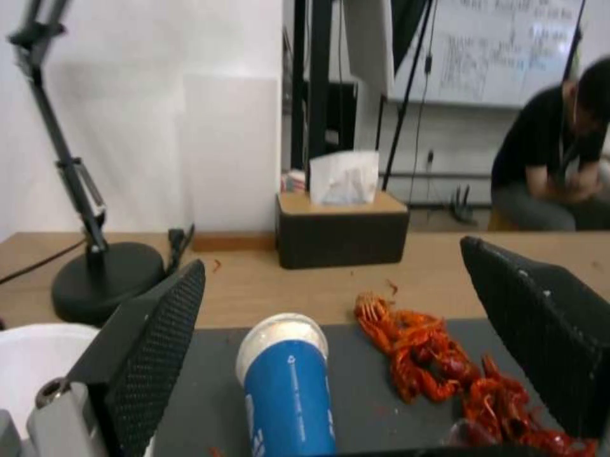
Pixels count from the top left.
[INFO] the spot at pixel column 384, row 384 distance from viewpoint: 35 cm
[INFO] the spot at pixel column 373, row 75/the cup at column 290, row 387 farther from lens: The spot at pixel column 373, row 75
